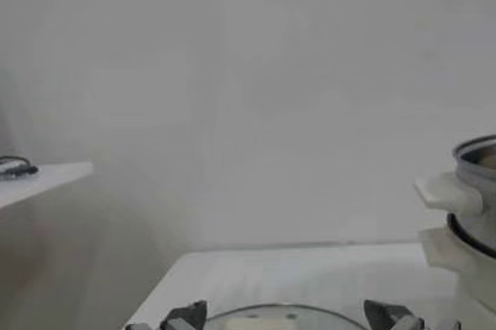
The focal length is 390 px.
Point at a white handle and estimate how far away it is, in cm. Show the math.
Pixel: (446, 194)
Edges: (419, 193), (479, 193)
Apparent size = 479 - 419 = 60 px
Physical size: about 5.1 cm
Depth = focal length * physical size / apparent size = 390 * 5.1 / 60 = 33.1 cm
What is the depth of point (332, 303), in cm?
55.9
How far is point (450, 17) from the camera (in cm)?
60.9
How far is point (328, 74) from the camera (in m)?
0.66
